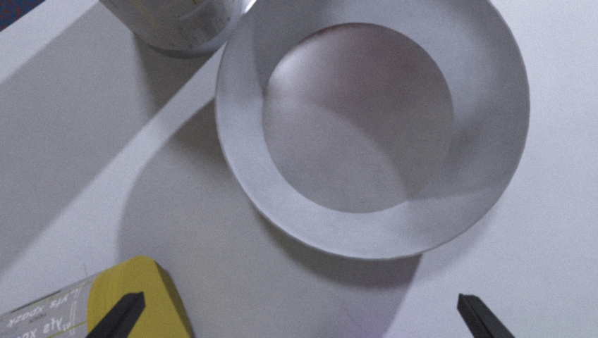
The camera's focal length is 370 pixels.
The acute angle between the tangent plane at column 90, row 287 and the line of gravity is 30 degrees.
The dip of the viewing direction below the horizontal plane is 88 degrees.
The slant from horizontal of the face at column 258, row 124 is 53 degrees.
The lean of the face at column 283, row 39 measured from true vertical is 33 degrees.
